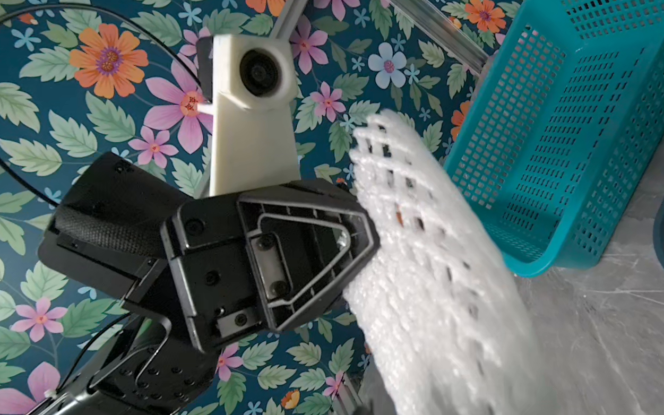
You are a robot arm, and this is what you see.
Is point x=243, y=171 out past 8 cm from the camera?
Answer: yes
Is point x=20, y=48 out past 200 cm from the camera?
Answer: no
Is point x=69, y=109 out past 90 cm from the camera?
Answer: no
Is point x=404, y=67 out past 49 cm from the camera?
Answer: yes
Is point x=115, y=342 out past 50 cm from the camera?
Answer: no
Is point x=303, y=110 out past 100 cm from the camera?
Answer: no
